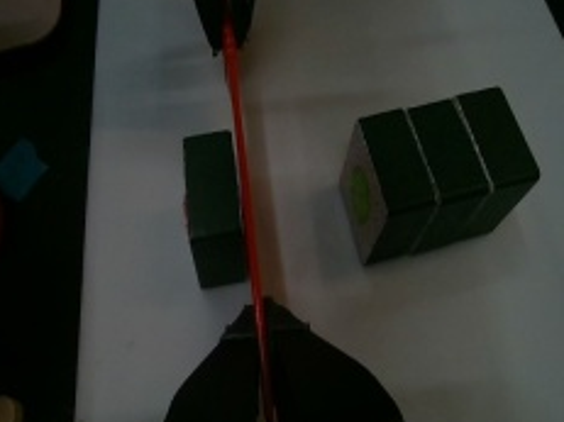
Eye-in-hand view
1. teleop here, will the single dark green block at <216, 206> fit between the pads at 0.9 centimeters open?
no
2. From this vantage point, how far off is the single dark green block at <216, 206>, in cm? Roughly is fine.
15 centimeters
